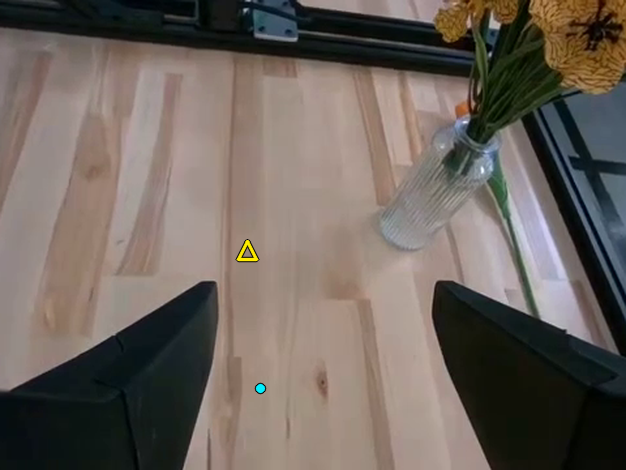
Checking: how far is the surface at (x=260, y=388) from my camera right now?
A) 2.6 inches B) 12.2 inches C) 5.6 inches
B)
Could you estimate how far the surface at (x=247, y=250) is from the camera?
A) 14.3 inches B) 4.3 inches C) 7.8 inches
A)
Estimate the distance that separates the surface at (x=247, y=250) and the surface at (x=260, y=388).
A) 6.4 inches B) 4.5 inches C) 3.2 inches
B)
